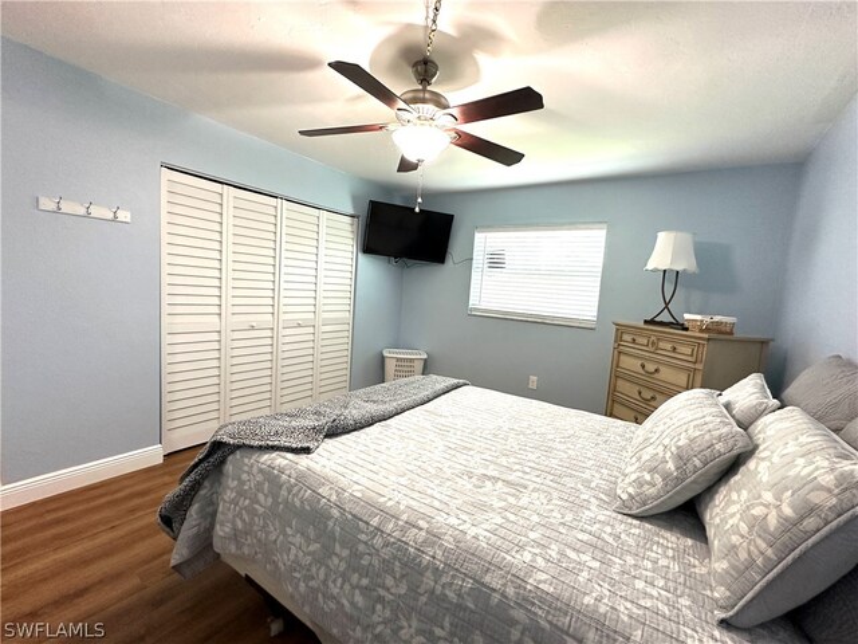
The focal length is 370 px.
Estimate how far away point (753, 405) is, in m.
1.229
